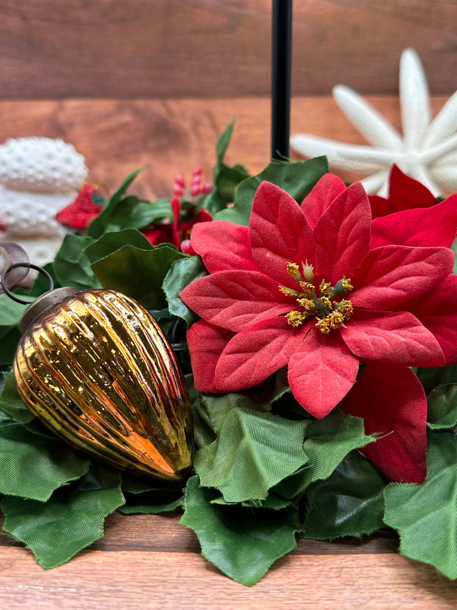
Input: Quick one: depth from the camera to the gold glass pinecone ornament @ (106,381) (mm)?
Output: 257 millimeters.
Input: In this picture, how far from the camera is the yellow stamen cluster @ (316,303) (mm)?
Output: 266 millimeters.
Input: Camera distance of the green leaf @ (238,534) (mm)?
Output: 250 millimeters.
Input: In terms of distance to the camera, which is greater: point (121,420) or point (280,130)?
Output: Point (280,130).
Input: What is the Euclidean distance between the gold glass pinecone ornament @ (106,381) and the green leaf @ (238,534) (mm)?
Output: 61 millimeters.
